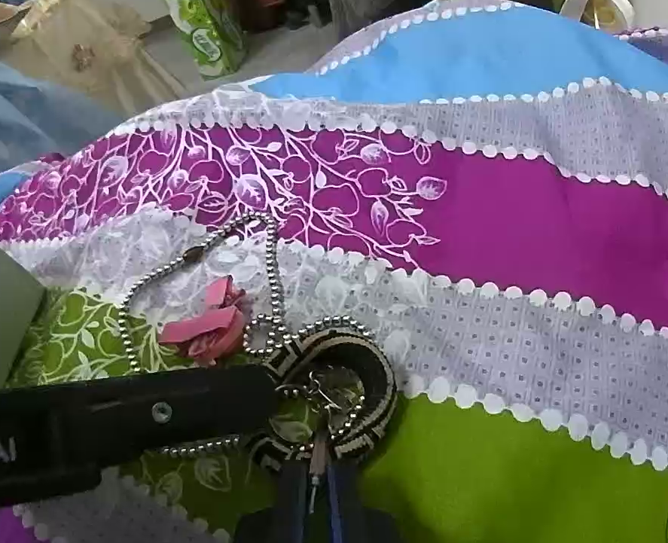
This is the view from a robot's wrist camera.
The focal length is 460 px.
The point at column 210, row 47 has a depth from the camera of 1281 millimetres.
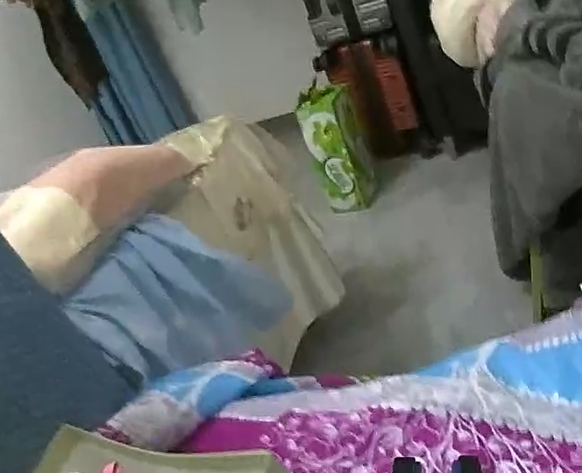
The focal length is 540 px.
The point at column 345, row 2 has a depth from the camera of 1545 millimetres.
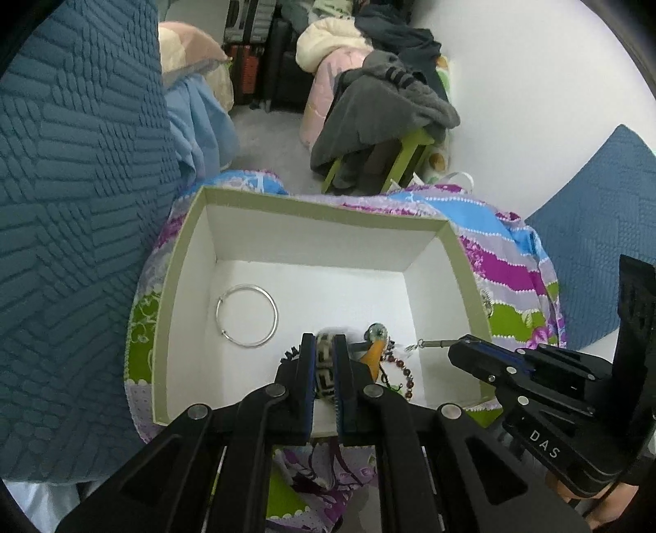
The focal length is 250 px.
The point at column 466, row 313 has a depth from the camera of 209 millimetres.
